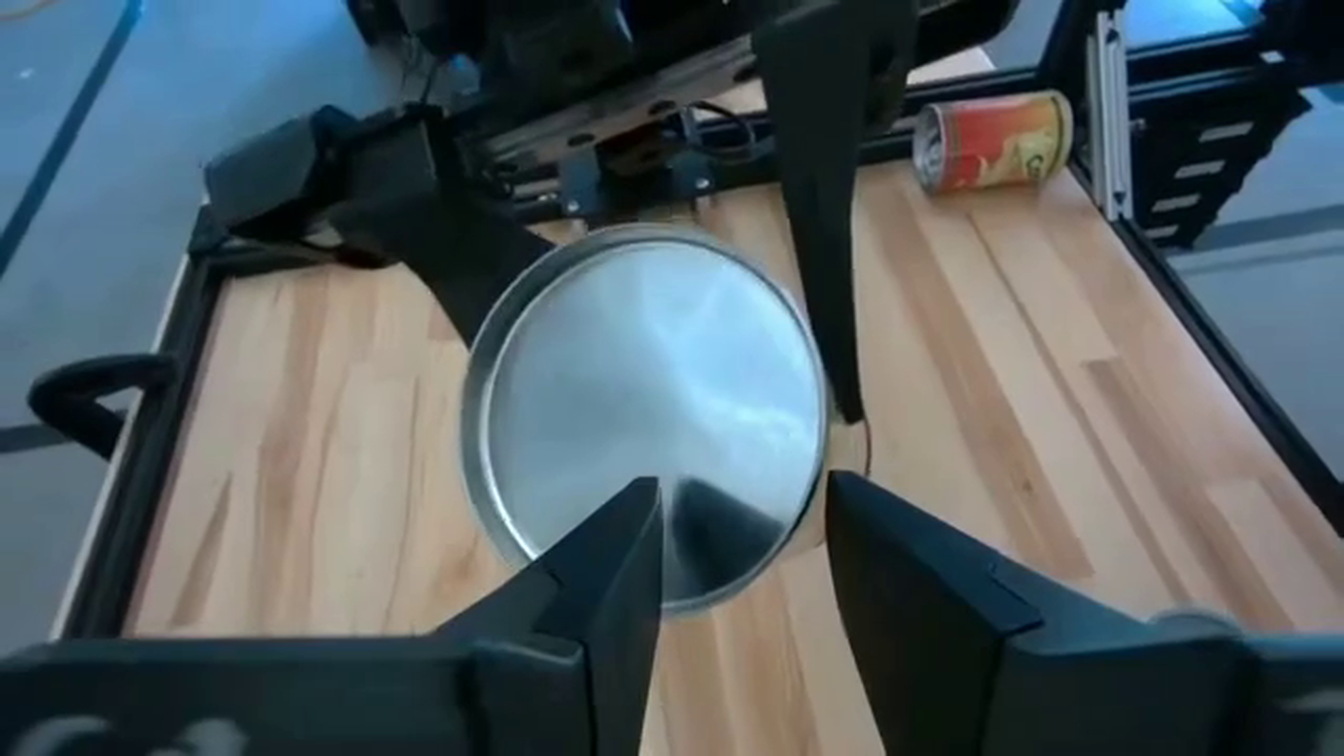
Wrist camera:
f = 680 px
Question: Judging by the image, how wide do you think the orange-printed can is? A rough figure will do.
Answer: about 64 mm

